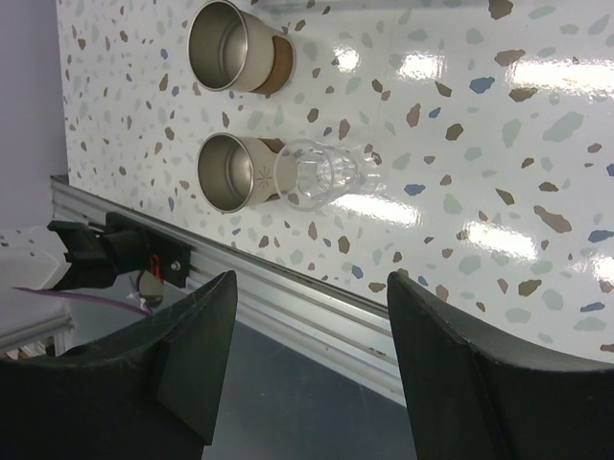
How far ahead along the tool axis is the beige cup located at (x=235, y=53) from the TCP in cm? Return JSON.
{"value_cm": 31.9}
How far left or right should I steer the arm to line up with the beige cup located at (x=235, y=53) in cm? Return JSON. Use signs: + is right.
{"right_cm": -8.2}
